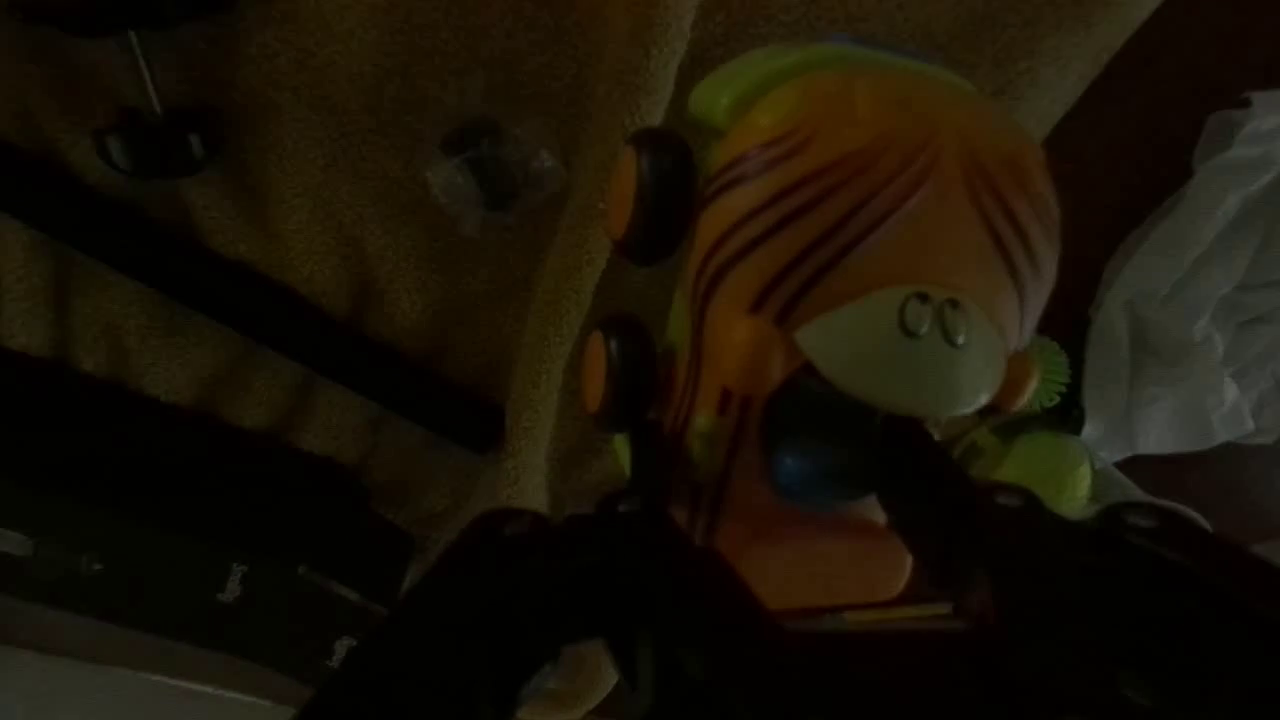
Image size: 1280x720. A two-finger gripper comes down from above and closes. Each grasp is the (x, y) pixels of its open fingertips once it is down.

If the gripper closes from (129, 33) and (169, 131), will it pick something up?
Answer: No

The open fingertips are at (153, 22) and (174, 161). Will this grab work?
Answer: No

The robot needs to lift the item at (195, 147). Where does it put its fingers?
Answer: [[146, 85], [185, 200]]

